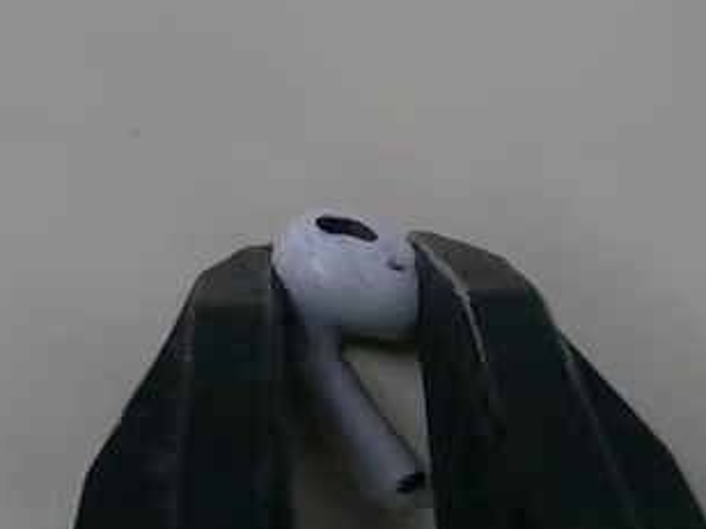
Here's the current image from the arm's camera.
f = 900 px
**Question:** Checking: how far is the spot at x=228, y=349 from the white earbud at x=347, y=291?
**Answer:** 20 mm

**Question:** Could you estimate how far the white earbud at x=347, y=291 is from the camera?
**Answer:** 90 mm

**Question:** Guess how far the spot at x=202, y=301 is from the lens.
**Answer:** 77 mm

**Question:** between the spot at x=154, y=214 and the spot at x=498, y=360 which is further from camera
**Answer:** The spot at x=154, y=214

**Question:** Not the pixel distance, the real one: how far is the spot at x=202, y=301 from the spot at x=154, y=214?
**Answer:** 23 mm

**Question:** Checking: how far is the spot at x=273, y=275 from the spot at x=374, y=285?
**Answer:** 10 mm

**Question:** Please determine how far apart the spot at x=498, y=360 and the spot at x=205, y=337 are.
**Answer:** 23 mm

